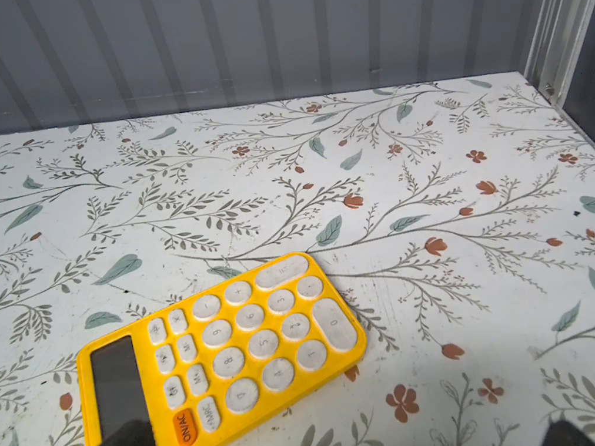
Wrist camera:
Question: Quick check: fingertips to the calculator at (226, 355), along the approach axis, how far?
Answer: 96 mm.

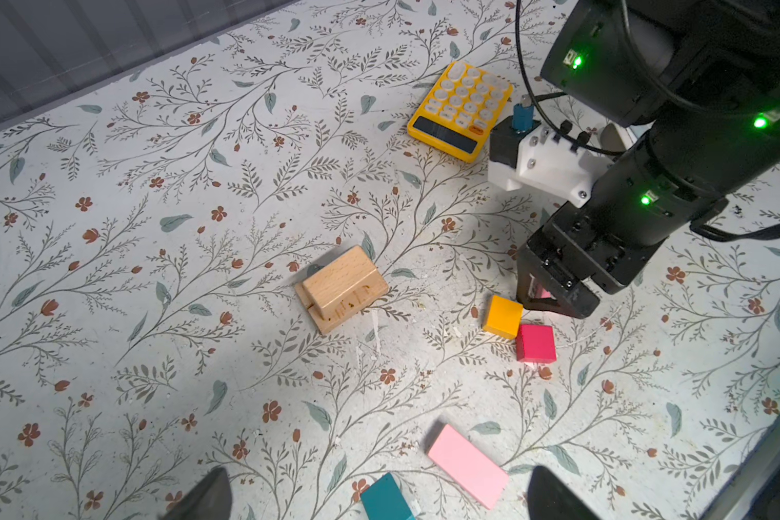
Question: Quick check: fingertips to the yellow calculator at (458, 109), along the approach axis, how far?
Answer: 392 mm.

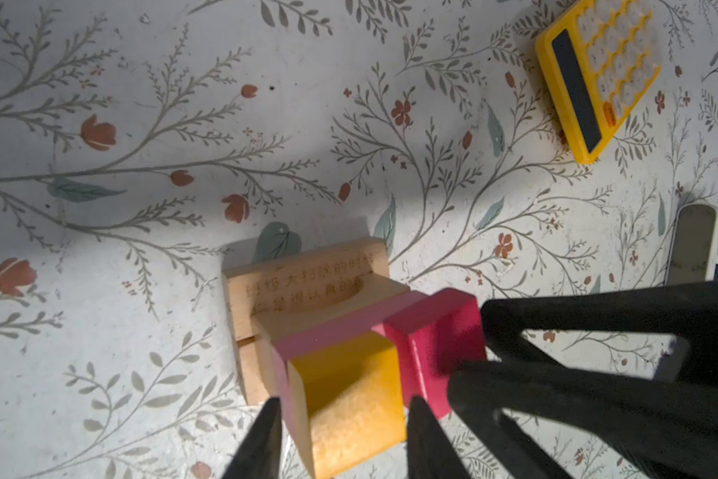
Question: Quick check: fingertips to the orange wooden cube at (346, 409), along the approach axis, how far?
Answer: 9 mm.

